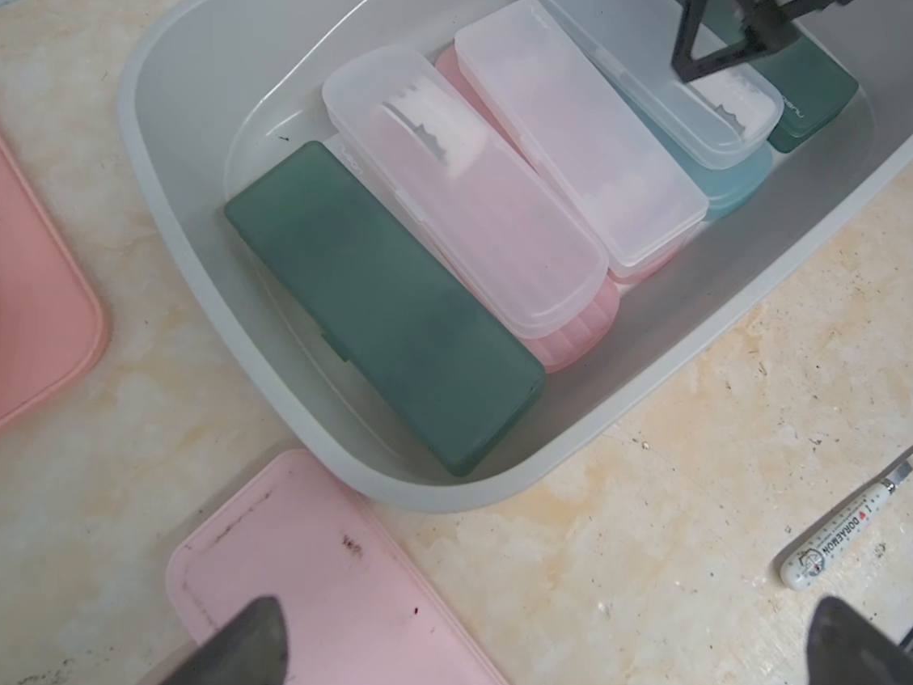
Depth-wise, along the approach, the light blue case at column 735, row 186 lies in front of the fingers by twenty-nine centimetres.
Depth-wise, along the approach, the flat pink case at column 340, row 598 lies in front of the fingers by eleven centimetres.
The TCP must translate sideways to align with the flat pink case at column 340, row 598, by nine centimetres to the left.
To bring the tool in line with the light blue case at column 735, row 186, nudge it right.
